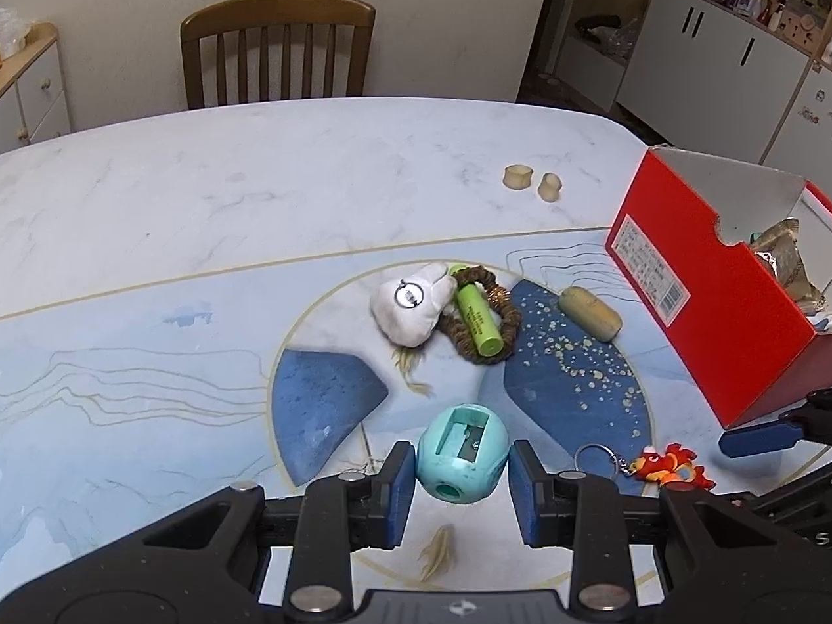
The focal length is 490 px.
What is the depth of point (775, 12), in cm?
162.3
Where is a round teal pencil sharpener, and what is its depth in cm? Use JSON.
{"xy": [464, 448], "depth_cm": 14.9}
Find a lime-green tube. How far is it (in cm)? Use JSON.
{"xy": [471, 303], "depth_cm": 33.1}
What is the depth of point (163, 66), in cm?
89.6
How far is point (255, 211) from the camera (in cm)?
38.6
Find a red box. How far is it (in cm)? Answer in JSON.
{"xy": [690, 213], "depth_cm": 33.8}
